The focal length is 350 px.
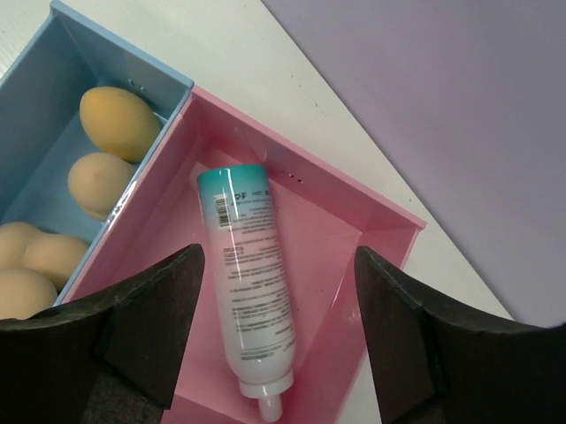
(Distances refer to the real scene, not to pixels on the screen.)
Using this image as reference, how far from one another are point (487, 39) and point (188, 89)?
143 millimetres

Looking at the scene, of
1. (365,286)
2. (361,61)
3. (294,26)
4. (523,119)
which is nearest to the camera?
(365,286)

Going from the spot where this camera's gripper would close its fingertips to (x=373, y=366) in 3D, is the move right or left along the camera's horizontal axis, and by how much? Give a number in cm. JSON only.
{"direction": "right", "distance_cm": 3.4}

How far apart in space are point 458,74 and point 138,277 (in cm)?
18.0

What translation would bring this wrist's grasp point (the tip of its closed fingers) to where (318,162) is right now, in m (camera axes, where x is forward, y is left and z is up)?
(0.037, -0.021, 0.044)

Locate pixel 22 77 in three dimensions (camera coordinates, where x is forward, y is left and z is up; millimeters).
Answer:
(165, 129, 64)

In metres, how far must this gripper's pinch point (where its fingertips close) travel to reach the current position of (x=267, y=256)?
0.055

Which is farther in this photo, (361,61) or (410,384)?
(361,61)

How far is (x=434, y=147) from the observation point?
0.765 feet

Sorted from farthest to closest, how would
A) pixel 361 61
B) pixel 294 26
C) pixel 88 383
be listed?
pixel 294 26 > pixel 361 61 > pixel 88 383

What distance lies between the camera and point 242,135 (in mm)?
197

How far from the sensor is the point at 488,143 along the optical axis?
7.70 inches

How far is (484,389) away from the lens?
5.6 cm

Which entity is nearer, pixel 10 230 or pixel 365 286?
pixel 365 286

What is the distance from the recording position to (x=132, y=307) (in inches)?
3.39

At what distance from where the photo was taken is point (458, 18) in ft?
0.527

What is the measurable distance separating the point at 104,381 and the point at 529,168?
0.694 ft

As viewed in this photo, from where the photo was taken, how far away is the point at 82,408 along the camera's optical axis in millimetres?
70

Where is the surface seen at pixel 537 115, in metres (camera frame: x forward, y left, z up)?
(0.163, -0.117, 0.045)

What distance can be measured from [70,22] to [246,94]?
0.118 metres

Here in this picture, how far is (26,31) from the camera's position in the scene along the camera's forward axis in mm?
226

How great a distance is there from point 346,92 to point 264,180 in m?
0.109

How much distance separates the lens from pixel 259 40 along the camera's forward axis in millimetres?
264

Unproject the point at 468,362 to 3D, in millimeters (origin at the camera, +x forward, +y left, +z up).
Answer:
(55, -28, -25)

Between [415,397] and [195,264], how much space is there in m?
0.094

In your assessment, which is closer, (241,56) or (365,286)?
(365,286)

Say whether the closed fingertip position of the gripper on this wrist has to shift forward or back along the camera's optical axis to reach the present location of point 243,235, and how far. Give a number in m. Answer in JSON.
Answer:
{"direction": "forward", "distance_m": 0.051}
